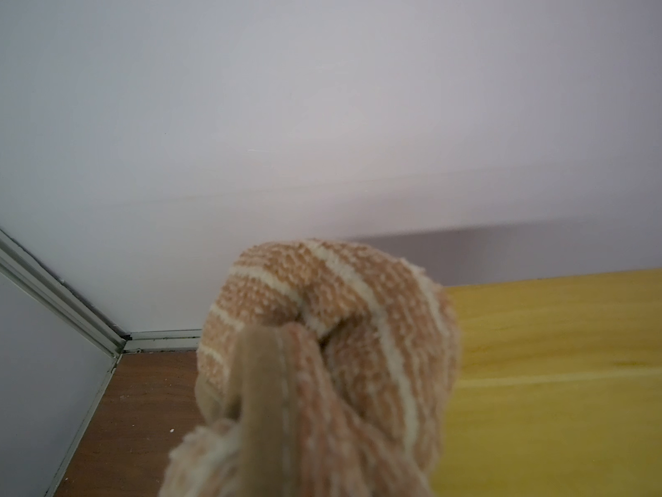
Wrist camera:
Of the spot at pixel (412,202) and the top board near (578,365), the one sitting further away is the spot at pixel (412,202).
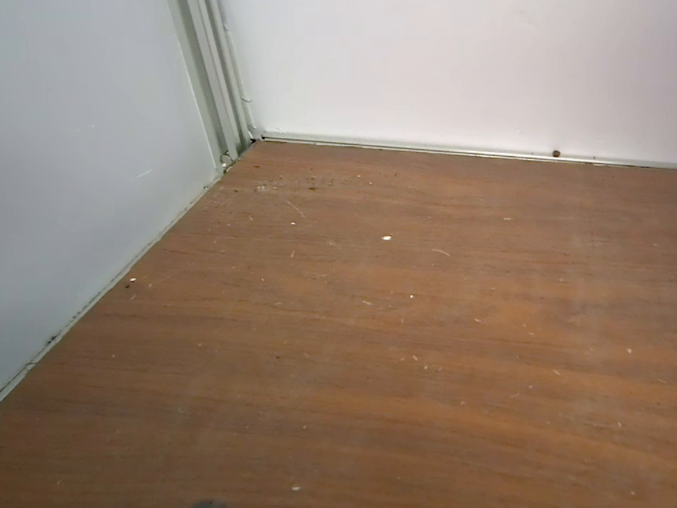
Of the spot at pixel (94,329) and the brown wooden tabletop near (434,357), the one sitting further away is the spot at pixel (94,329).
